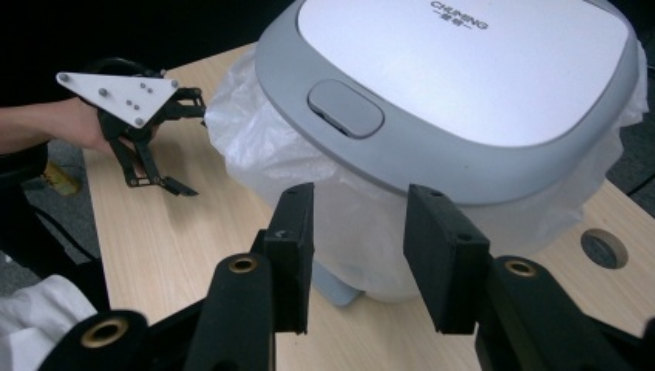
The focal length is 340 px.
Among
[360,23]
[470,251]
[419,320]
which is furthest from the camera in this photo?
[419,320]

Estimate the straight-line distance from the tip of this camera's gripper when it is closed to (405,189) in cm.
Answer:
4.0

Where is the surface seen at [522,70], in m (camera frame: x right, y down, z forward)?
(0.100, -0.059, 0.171)

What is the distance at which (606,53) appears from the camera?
6.96 inches

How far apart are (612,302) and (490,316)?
0.396 m

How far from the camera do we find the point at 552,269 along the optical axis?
0.368 metres

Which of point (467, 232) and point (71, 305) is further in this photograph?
point (71, 305)

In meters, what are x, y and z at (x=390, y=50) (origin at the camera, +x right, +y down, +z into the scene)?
(0.034, -0.072, 0.178)

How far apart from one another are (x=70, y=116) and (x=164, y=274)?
0.648 ft

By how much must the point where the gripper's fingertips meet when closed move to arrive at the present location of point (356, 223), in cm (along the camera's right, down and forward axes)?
(0.7, 1.4, 7.2)

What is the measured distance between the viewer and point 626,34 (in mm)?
184

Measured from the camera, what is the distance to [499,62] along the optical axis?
0.173 meters

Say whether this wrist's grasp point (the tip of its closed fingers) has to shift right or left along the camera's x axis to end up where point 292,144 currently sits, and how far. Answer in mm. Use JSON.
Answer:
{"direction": "left", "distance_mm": 25}

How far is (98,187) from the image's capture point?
433 mm

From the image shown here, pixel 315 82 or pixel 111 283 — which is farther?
pixel 111 283

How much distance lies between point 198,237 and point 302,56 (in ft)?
0.947

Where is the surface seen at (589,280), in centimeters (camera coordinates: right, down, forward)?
(28.5, 10.3, 36.1)

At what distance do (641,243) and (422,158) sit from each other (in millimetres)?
406

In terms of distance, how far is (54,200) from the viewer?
1.165 metres

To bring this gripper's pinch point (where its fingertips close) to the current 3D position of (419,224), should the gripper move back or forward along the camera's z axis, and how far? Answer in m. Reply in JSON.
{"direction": "back", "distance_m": 0.017}

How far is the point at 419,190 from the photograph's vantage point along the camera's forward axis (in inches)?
4.03

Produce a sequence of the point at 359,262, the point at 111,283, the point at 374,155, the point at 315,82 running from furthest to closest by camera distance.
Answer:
the point at 111,283, the point at 359,262, the point at 315,82, the point at 374,155

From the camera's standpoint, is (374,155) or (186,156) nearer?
(374,155)

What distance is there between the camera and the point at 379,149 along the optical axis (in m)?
0.149

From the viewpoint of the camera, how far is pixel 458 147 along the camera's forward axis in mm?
145

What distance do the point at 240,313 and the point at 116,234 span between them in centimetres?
41.9

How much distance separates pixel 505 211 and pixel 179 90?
1.207 ft
